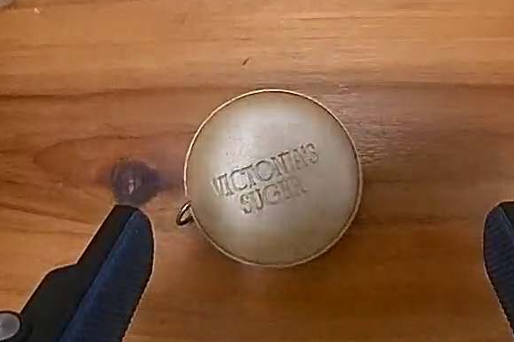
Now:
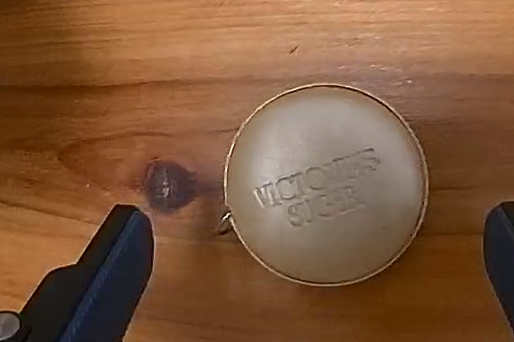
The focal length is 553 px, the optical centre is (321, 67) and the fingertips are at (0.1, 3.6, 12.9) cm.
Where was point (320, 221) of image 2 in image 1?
[268, 209]
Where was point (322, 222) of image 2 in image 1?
[270, 210]
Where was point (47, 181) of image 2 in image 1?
[24, 181]
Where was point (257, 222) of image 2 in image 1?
[213, 211]
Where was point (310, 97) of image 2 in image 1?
[259, 101]
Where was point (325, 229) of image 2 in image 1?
[272, 216]
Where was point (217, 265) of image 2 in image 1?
[178, 253]
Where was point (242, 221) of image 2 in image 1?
[200, 210]
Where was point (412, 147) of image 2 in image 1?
[347, 143]
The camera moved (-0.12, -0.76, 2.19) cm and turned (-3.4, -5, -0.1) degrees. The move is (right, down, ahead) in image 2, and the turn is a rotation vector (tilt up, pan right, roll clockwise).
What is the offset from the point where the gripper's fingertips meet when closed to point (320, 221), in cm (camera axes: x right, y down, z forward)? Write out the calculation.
Same point in image 1: (268, 209)
Lens distortion: small
Corrected for the turn = (268, 209) rotated by (3.4, 5, 0.1) degrees = (317, 174)
Disparity in y = 174 − 221 = -47 px
Pixels from centre = 174 − 67 = 107 px
Depth = (focal length × move down − pixels from centre × move ahead) / disparity = (553 × (-0.76) − 107 × 2.19) / (-47) = (-420.28 − 234.33) / (-47) = -654.61 / (-47) = 13.9 cm
Right of the camera = (x − centre x) × depth / focal length = (320 − 321) × 13.9 / 553 = 0.0 cm
Down from the camera = (y − centre y) × depth / focal length = (221 − 67) × 13.9 / 553 = 3.9 cm
Offset = (right, down, depth) − fingertips = (0.0, 3.9, 13.9) − (0.1, 3.6, 12.9) = (-0.1, 0.3, 1.0) cm
Between the fingers? maybe
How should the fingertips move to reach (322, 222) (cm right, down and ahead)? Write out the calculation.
Same point in image 1: (270, 210)
Lens distortion: small
Corrected for the turn = (270, 210) rotated by (3.4, 5, 0.1) degrees = (319, 175)
Disparity in y = 175 − 222 = -47 px
Pixels from centre = 175 − 67 = 108 px
Depth = (focal length × move down − pixels from centre × move ahead) / disparity = (553 × (-0.76) − 108 × 2.19) / (-47) = (-420.28 − 236.52) / (-47) = -656.8 / (-47) = 14.0 cm
Right of the camera ≈ 0.0 cm
Down from the camera ≈ 4.1 cm
Offset = (right, down, depth) − fingertips = (0.0, 4.1, 14.0) − (0.1, 3.6, 12.9) = (-0.1, 0.5, 1.1) cm
Between the fingers? maybe
